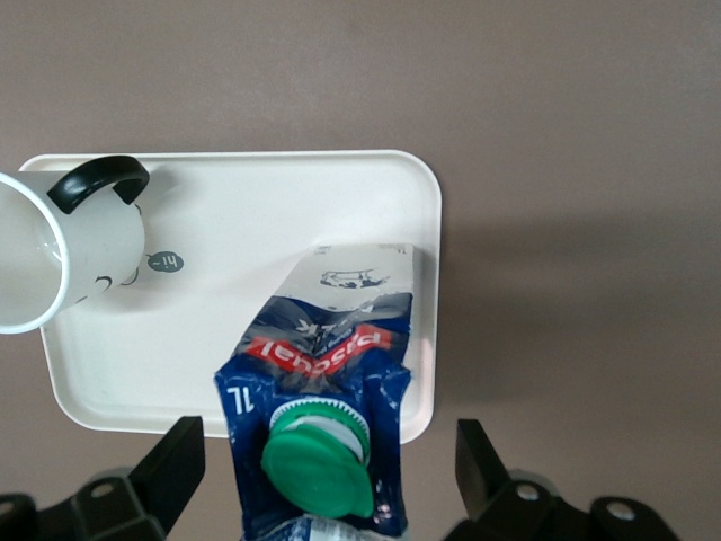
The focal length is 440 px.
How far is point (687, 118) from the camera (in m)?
0.270
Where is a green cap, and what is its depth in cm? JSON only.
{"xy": [317, 453], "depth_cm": 11.8}
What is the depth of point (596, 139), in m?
0.278
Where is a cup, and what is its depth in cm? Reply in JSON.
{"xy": [71, 231], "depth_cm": 24.9}
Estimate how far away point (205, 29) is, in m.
0.286
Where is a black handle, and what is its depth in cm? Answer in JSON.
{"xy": [124, 171], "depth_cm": 26.3}
